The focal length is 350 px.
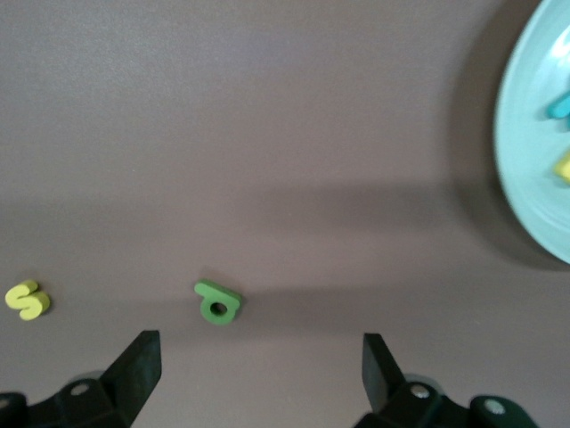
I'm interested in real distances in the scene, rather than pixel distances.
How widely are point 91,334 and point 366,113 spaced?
242mm

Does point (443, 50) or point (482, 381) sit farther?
point (482, 381)

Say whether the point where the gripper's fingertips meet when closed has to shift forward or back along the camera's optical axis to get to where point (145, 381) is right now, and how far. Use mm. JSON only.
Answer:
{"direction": "back", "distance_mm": 30}

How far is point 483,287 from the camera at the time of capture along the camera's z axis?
0.238 m

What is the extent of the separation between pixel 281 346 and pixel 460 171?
169mm

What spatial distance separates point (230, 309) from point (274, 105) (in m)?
0.135

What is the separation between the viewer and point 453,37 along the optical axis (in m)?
0.197

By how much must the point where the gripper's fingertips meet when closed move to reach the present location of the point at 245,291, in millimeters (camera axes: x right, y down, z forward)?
(-18, -8, 73)

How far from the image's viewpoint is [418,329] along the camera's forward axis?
0.807 ft

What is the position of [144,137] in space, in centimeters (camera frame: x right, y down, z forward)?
(-8.7, -4.7, 21.0)

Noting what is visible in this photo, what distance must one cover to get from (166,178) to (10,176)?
9.9 cm

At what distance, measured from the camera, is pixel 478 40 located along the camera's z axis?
0.197m

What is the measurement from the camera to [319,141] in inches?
8.33

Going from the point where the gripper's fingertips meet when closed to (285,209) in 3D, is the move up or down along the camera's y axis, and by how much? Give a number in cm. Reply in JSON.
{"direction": "up", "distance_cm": 6.4}

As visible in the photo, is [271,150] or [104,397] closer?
[104,397]

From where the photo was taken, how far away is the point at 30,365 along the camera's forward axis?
9.87 inches

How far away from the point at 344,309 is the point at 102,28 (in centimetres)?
23.0

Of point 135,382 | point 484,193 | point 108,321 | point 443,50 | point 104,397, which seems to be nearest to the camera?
point 104,397

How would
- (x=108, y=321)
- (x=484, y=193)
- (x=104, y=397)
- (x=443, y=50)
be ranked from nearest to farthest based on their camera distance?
1. (x=104, y=397)
2. (x=443, y=50)
3. (x=484, y=193)
4. (x=108, y=321)

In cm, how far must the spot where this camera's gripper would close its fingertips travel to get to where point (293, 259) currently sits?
7.5

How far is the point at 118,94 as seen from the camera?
20.3cm

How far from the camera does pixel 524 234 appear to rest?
0.227m

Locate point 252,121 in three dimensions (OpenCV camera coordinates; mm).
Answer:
(-21, -57, 208)

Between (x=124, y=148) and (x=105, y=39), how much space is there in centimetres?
6.2

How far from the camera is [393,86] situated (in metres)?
0.204

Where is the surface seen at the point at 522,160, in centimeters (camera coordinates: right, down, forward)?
(14.2, -3.3, 20.6)

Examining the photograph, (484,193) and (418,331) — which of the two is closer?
(484,193)
